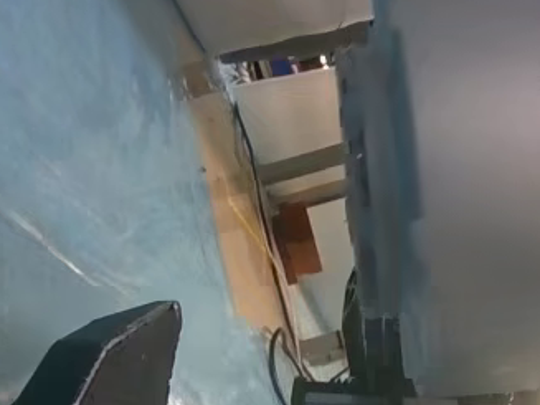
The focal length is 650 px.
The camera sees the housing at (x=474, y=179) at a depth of 92mm.
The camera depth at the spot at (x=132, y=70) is 515mm.
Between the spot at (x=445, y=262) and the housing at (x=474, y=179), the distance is 13mm.
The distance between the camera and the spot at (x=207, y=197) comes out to 633mm.
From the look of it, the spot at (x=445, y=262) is 96mm from the camera.
